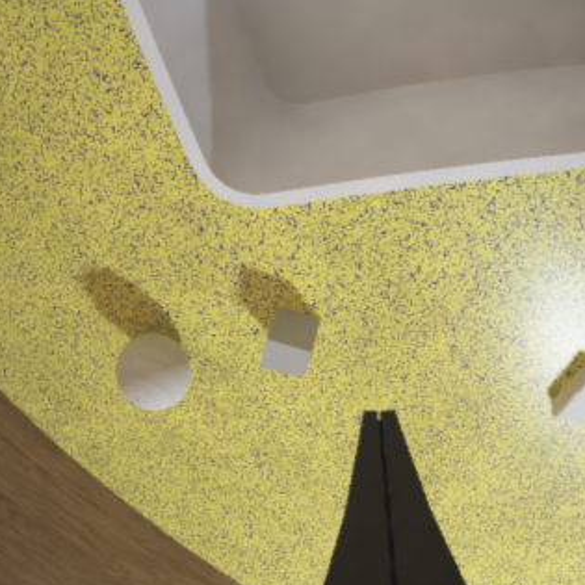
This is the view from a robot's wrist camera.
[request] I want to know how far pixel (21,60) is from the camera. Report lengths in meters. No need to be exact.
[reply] 0.25
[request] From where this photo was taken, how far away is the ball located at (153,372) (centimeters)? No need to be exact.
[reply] 35
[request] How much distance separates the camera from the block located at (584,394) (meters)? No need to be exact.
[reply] 0.33
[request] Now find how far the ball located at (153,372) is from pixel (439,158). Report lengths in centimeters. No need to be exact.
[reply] 25
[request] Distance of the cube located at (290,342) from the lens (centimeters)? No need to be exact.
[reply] 33
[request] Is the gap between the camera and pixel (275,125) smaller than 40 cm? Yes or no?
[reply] Yes
